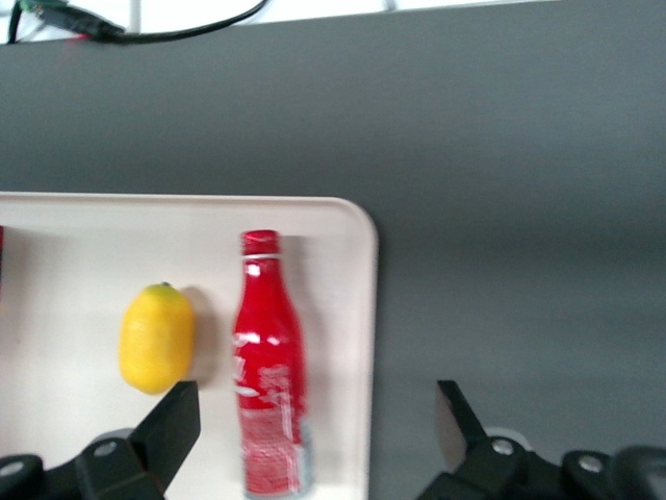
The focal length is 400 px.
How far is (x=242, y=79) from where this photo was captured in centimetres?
34.5

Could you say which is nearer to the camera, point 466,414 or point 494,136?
point 466,414

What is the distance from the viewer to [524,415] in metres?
0.301

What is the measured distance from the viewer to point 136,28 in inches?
14.33

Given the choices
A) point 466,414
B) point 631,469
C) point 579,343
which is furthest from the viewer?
point 579,343

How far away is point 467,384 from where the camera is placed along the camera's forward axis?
30.7 centimetres

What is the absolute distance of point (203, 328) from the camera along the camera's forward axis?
1.093ft

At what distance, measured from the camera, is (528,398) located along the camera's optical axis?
0.302m

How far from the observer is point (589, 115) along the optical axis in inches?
12.26

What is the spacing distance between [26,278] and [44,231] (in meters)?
0.045

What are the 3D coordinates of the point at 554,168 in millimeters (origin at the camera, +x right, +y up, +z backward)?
(169, 64, -311)

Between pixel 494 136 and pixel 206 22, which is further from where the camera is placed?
pixel 206 22

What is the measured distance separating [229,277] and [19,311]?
19.7cm

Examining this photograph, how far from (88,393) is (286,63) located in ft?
1.083

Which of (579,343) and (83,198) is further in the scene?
(83,198)

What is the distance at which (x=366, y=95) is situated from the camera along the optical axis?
0.332m

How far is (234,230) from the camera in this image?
33.6cm

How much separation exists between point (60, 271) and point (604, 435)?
0.461 metres

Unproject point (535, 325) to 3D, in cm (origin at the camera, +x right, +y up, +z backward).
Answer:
(15.1, -5.7, -30.5)

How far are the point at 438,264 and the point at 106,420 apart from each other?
30.7 centimetres

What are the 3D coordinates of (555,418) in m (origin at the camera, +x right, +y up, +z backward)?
(0.163, -0.126, -0.299)

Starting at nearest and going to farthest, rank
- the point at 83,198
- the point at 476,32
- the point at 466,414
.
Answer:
the point at 466,414 → the point at 476,32 → the point at 83,198

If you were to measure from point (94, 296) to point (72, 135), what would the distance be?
0.147 m
